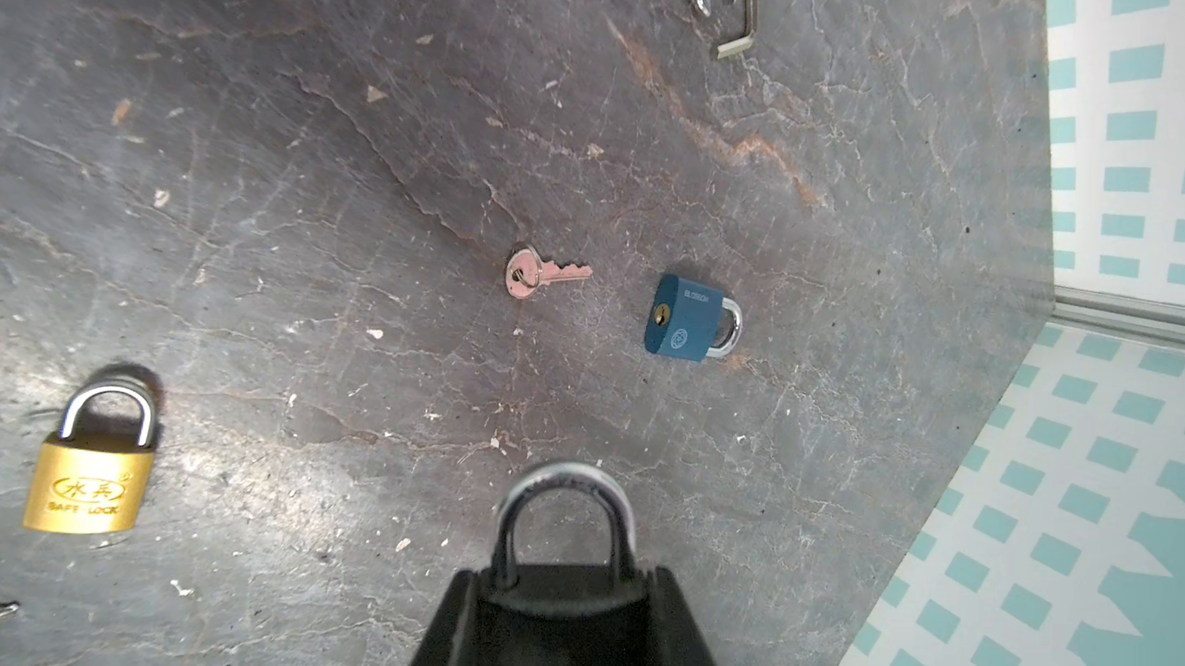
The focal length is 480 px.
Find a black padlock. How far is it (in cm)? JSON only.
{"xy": [563, 631], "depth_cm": 8.7}
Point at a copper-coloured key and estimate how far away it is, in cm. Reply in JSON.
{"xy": [542, 271], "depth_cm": 20.5}
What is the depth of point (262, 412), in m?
0.165
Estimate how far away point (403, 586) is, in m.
0.211
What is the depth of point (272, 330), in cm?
16.0
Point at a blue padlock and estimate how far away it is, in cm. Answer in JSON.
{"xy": [689, 320], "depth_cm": 23.9}
